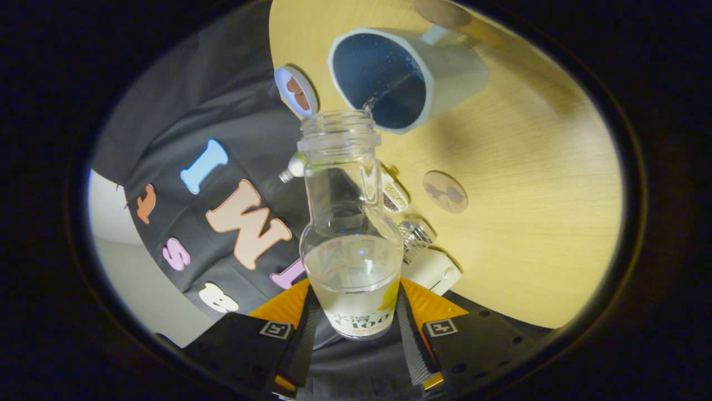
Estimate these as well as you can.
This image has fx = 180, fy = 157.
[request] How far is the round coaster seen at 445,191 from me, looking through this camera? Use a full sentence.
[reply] The distance from the camera to the round coaster seen at 445,191 is 30 cm.
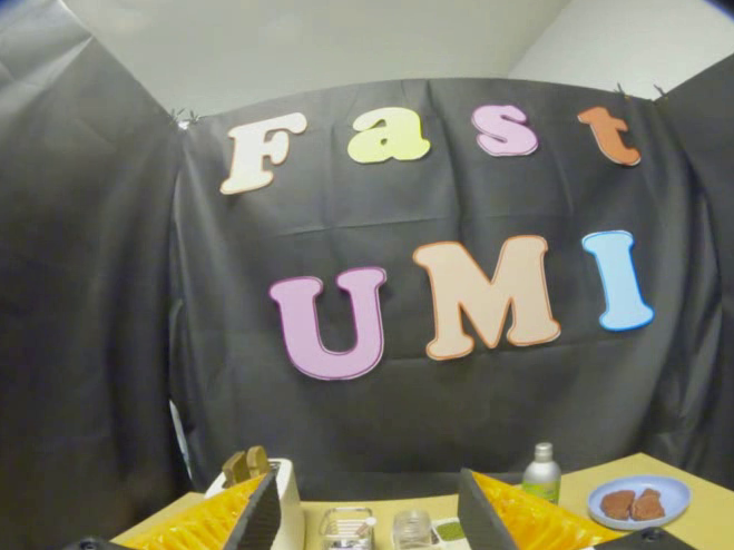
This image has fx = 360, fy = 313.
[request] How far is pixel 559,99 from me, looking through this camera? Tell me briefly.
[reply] The distance from the camera to pixel 559,99 is 103 cm.
